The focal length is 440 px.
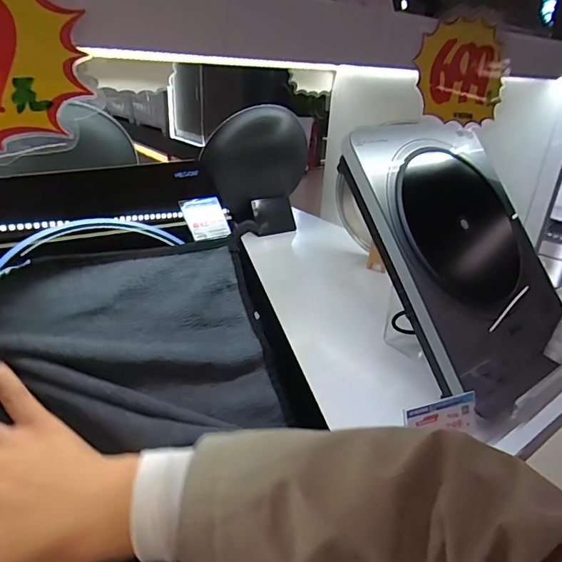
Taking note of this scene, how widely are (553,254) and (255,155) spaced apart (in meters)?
1.052

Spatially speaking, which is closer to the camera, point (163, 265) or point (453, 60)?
point (163, 265)

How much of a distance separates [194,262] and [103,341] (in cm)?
11.5

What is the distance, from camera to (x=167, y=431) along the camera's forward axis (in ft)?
1.077

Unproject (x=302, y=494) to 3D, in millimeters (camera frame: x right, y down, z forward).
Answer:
(13, 125, 256)

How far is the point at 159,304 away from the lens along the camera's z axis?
0.385 m

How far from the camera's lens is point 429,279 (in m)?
0.556

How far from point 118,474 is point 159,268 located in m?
0.183

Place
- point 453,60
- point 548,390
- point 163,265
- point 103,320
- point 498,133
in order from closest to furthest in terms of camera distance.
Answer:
1. point 103,320
2. point 163,265
3. point 453,60
4. point 548,390
5. point 498,133

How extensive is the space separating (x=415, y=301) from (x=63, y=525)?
43.3cm

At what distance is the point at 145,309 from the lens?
377 mm

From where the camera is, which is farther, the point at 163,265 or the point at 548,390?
the point at 548,390

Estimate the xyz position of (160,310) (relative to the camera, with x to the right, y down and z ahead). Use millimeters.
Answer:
(-105, 26, 384)

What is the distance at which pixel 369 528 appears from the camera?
251mm

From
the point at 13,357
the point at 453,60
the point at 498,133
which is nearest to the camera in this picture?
the point at 13,357

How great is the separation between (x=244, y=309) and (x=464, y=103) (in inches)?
14.23

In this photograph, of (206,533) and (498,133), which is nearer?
(206,533)

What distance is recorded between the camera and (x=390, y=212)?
22.19 inches

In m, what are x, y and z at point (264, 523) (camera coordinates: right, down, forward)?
(-0.010, 0.141, 0.254)

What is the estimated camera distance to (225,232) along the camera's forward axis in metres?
0.453

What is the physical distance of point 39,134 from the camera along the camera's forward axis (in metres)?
0.268

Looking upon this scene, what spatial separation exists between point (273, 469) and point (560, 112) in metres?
0.796

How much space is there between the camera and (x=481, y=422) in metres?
0.525
